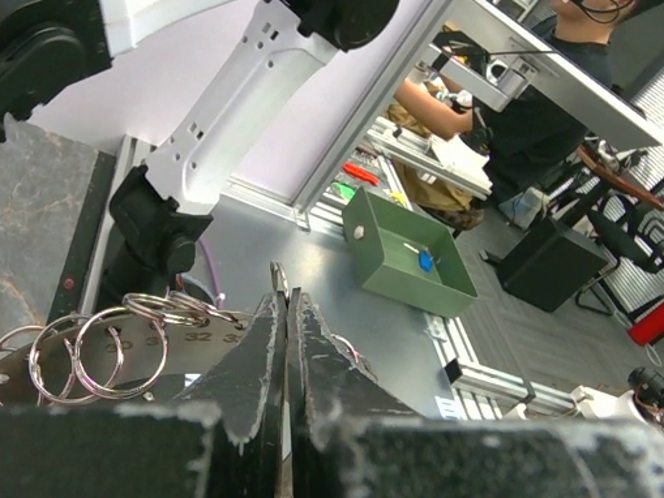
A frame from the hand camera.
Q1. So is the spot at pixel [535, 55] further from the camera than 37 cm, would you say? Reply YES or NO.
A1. YES

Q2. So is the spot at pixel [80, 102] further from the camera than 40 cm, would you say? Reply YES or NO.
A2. YES

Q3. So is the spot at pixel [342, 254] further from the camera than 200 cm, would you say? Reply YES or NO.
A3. NO

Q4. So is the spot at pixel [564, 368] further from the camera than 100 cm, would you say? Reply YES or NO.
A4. YES

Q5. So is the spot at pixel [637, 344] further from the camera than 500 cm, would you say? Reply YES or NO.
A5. NO

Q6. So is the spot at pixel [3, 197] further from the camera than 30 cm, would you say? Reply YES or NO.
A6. YES

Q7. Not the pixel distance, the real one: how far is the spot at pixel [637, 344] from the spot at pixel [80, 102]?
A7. 397.7 cm

